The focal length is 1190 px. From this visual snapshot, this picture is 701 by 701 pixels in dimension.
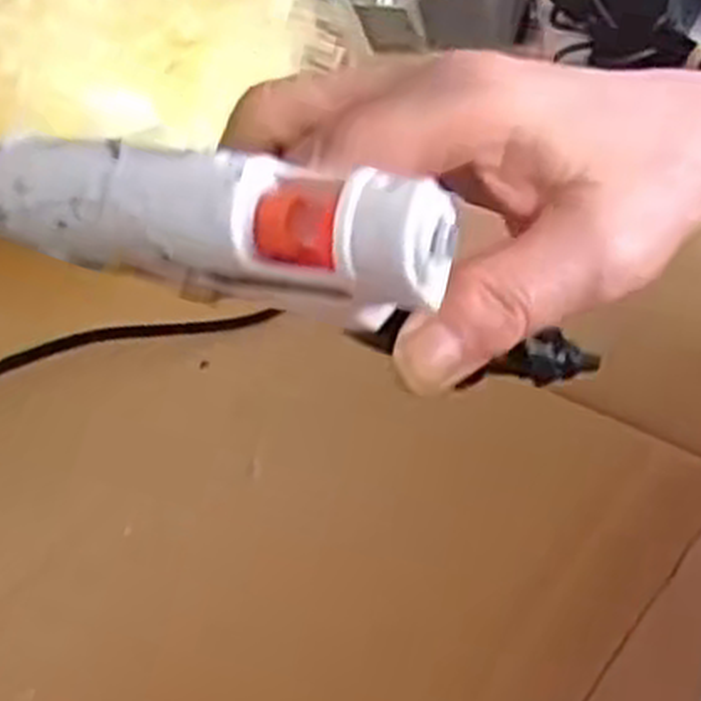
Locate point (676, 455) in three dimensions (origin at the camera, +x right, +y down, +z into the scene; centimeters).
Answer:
(10.6, 3.4, 38.4)

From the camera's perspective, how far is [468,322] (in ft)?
0.854

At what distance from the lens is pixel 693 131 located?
0.913 feet

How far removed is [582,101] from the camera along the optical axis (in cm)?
27.3

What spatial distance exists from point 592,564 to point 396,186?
18.9cm

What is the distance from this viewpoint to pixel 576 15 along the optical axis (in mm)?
589

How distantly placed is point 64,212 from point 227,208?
0.112 ft

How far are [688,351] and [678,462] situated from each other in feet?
0.124

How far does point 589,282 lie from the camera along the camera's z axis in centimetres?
26.0

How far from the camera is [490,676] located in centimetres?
34.4

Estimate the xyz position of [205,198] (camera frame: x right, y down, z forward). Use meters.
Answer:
(-0.027, -0.029, 0.224)

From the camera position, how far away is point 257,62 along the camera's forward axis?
0.509 m

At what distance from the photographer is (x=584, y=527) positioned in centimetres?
37.4

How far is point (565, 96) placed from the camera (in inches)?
10.70

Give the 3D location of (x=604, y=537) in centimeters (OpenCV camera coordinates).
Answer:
(7.9, 5.7, 37.2)

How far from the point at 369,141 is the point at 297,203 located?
3.6 cm
